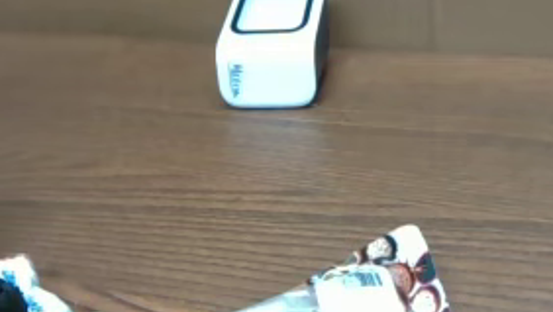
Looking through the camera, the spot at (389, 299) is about 31.7 cm away.
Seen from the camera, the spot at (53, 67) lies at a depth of 74.3 cm.
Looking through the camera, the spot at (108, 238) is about 44.6 cm away.
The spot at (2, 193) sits 51.6 cm from the camera.
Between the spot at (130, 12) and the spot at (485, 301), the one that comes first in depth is the spot at (485, 301).
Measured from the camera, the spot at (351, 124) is 52.5 cm away.
